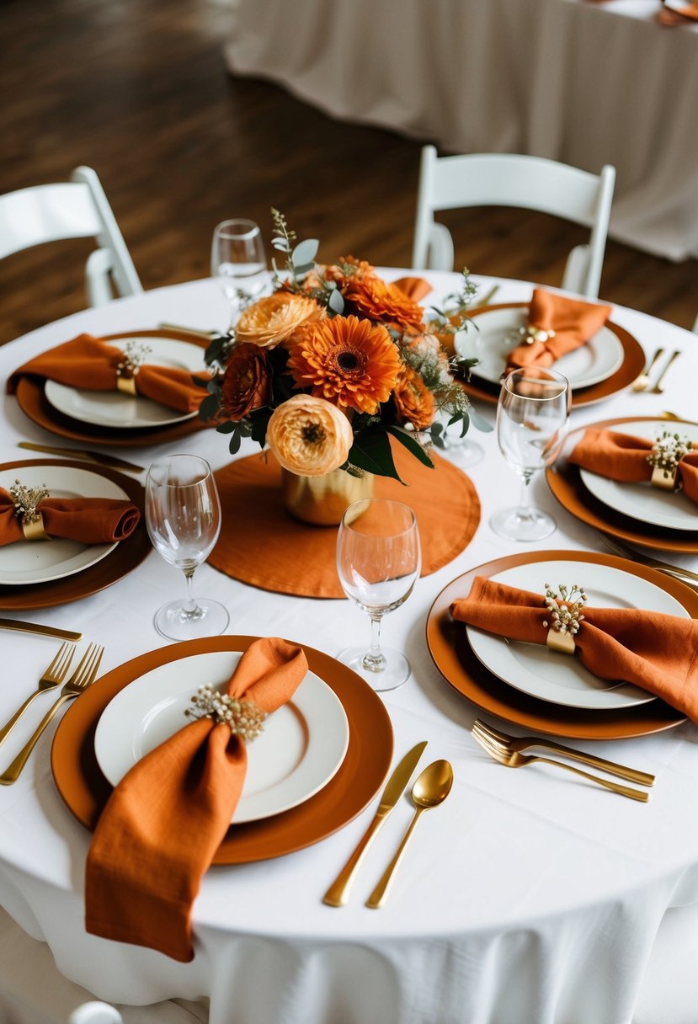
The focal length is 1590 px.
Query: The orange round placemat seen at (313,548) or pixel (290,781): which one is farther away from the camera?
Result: The orange round placemat seen at (313,548).
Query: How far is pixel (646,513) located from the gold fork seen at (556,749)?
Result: Approx. 0.4 m.
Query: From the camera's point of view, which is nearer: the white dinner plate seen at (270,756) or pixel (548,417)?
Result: The white dinner plate seen at (270,756).
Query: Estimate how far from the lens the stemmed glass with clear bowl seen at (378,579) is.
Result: Approx. 1.6 m.
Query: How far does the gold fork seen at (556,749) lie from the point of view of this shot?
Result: Approx. 1.6 m.
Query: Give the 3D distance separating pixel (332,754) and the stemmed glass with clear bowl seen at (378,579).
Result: Approx. 0.2 m.
